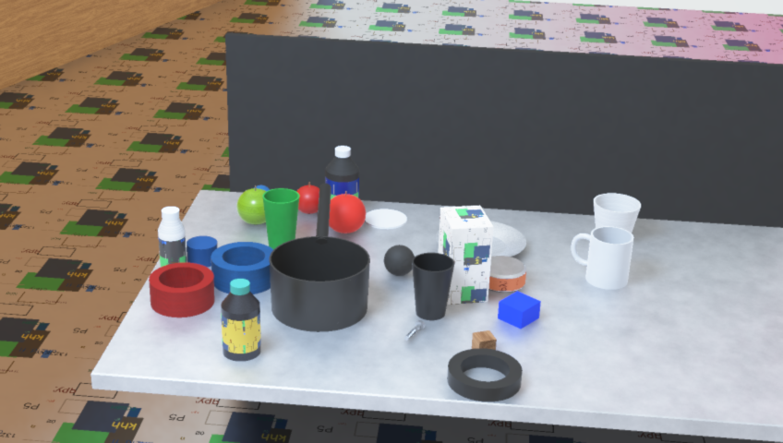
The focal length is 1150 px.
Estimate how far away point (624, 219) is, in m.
2.20
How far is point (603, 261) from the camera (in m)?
2.05
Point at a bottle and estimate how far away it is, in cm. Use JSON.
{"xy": [240, 323], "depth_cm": 178.4}
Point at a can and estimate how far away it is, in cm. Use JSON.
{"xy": [506, 274], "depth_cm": 203.4}
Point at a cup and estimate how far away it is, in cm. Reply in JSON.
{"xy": [281, 215], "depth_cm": 211.6}
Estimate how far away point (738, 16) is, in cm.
636.7
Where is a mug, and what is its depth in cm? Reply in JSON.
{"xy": [607, 257], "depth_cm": 204.4}
